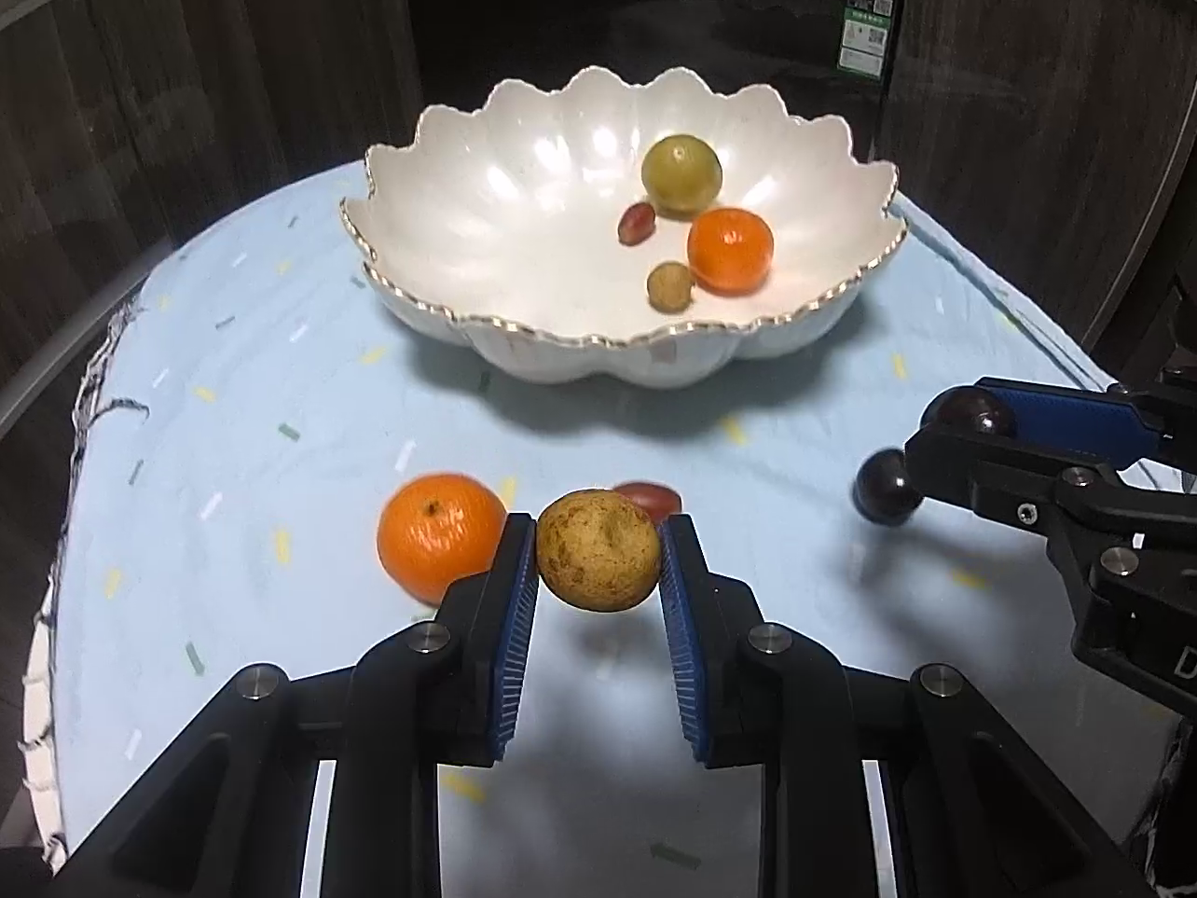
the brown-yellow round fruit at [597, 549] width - 1.0 inches
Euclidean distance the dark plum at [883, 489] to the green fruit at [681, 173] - 8.1 inches
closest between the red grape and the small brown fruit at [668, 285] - the small brown fruit
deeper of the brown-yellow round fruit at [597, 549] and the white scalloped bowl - the white scalloped bowl
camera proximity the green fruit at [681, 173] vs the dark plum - the dark plum
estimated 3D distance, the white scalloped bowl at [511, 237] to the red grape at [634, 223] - 2.9 inches
